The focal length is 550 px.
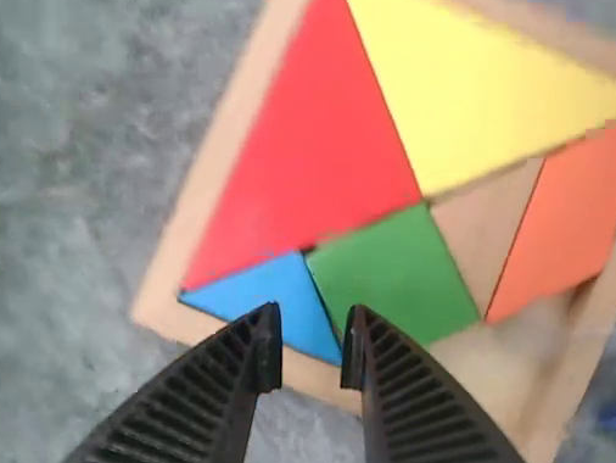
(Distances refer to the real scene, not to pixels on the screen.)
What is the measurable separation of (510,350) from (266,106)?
98mm

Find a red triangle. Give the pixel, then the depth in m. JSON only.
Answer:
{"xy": [320, 150], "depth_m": 0.149}

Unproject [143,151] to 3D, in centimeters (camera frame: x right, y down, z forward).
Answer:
(-4.7, -2.3, 15.8)

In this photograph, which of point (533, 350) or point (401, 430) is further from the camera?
point (533, 350)

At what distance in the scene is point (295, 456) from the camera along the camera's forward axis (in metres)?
0.161

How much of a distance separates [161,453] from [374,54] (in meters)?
0.111

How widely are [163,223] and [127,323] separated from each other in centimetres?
3.0

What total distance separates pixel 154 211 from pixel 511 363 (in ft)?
0.367

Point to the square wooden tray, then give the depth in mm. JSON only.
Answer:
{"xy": [233, 126], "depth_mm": 149}

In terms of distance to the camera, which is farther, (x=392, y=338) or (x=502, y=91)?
(x=502, y=91)

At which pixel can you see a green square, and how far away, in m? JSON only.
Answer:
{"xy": [392, 272], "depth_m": 0.149}

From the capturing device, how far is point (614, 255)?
152 mm

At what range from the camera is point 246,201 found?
0.149 m

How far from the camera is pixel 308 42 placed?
14.8 centimetres

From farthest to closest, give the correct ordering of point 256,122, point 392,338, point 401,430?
point 256,122 > point 392,338 > point 401,430

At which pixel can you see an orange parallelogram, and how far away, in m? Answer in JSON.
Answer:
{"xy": [575, 212], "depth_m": 0.151}

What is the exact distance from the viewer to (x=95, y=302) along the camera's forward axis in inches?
6.23

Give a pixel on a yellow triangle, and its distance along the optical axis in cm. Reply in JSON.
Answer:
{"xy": [458, 83], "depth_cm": 15.0}

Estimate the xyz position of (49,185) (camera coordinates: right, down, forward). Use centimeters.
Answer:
(-7.3, -1.3, 15.7)

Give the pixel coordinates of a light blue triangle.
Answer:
(270, 296)

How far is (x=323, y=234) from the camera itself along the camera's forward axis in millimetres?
149

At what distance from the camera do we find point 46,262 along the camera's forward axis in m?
0.157

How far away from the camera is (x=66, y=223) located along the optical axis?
0.516ft
